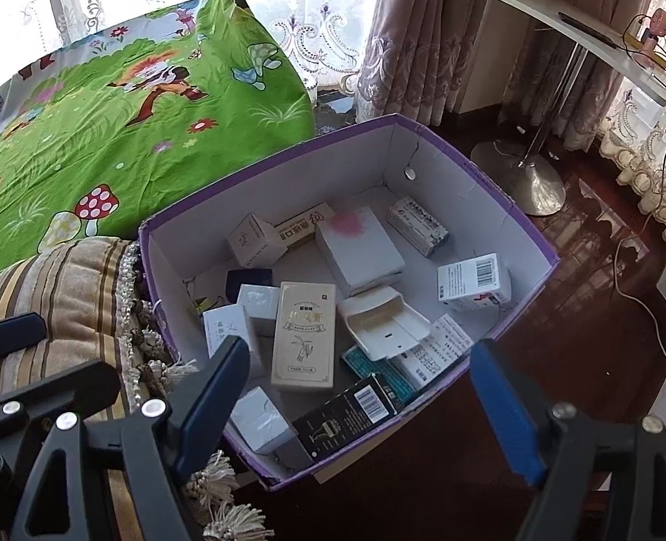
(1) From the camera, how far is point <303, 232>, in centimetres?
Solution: Point <303, 232> is at a depth of 38.1 cm.
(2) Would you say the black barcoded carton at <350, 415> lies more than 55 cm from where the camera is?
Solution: nope
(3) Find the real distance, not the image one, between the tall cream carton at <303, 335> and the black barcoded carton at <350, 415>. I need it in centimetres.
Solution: Going straight from the tall cream carton at <303, 335> to the black barcoded carton at <350, 415> covers 7.8 cm.
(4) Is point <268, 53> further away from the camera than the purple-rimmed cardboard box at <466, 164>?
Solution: yep
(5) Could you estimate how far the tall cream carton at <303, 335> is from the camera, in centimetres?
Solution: The distance between the lens and the tall cream carton at <303, 335> is 28.5 cm.
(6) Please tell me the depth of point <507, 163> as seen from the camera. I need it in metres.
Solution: Seen from the camera, point <507, 163> lies at a depth of 1.174 m.
